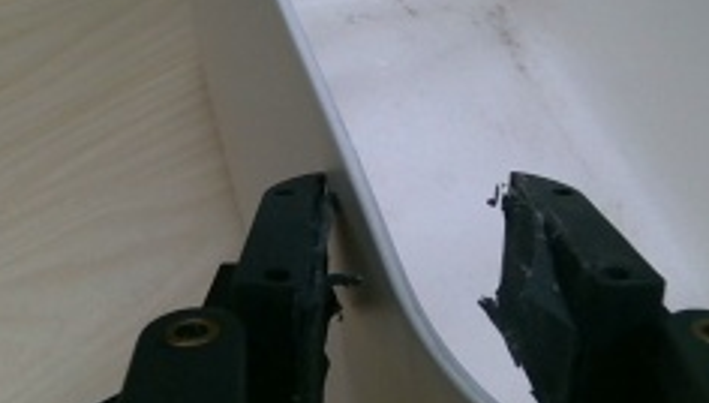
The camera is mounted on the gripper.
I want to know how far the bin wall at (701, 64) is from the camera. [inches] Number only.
10.8
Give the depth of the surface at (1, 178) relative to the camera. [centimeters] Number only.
25.1
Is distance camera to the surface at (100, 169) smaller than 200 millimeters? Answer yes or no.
no
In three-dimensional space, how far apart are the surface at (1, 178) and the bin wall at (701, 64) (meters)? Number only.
0.288
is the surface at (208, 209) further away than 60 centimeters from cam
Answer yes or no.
no
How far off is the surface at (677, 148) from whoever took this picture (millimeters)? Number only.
285
